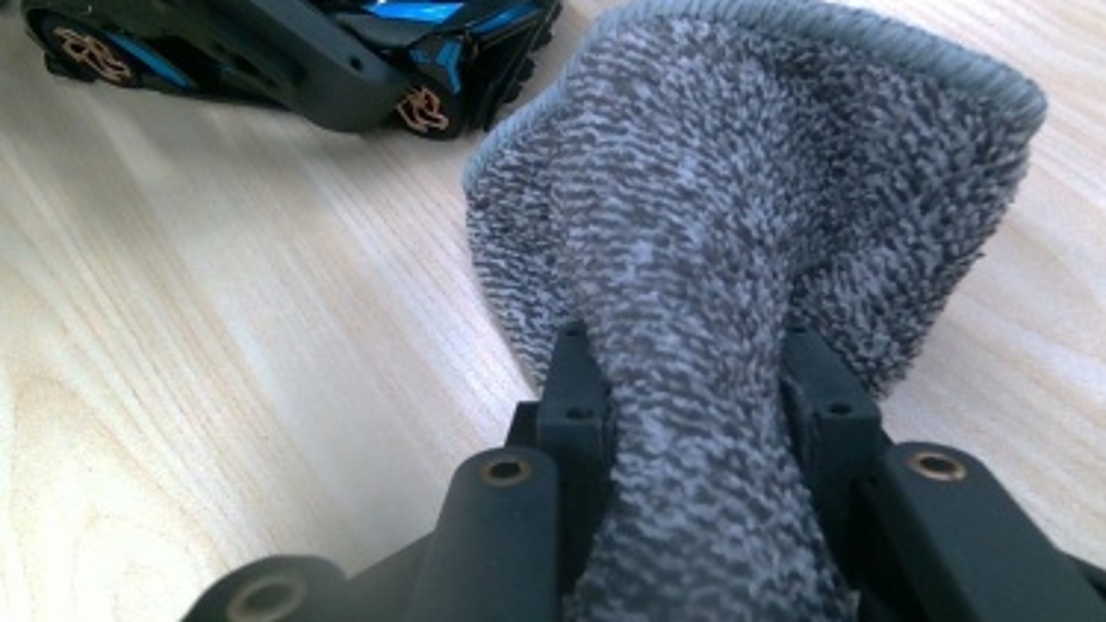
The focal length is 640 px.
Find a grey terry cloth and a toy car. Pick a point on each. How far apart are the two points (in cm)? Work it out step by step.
Grey terry cloth: at (753, 175), depth ≈ 8.6 cm
Toy car: at (361, 51), depth ≈ 13.0 cm
Gap in the image plane ≈ 8.0 cm
Depth gap = 13.0 - 8.6 = 4.4 cm
Distance = √(gap in the image plane² + depth gap²) = √(8.0² + 4.4²) = 9.1 cm
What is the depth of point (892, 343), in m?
0.097
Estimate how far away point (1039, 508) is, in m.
0.112
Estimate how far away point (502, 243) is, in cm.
11.4
